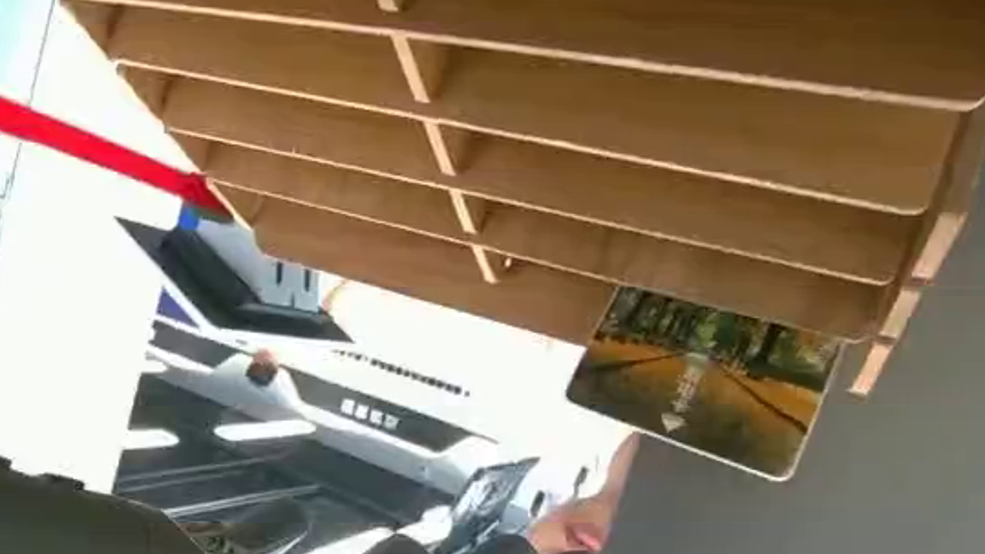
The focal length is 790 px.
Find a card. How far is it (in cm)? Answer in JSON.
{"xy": [709, 375], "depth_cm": 19.2}
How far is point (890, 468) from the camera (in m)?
0.25
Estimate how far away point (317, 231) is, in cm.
26.9
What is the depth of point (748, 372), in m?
0.19
